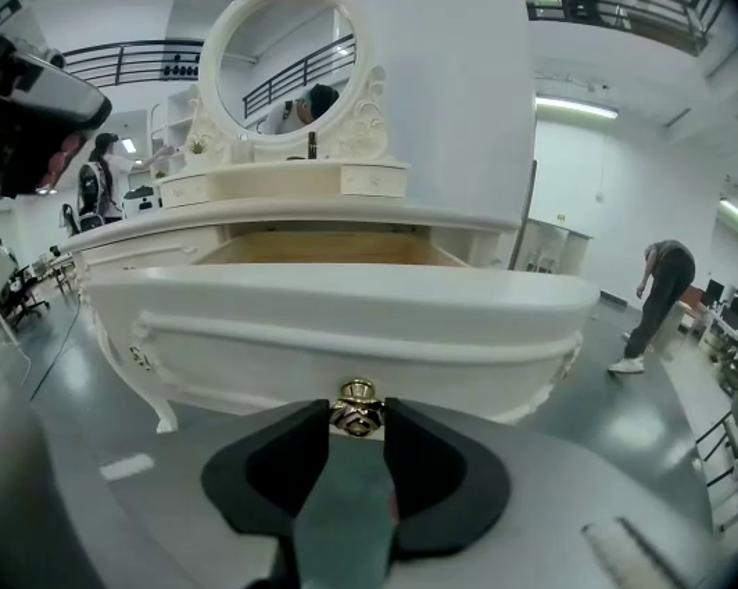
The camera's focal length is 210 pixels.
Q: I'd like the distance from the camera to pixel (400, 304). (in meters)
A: The depth is 0.095 m.
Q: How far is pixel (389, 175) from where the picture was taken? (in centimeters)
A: 49.2 cm.
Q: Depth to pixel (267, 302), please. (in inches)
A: 3.9 in or so.
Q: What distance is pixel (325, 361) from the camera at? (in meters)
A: I'd estimate 0.106 m.
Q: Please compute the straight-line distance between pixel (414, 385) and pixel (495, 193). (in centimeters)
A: My estimate is 76.0 cm.
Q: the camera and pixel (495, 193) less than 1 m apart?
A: yep
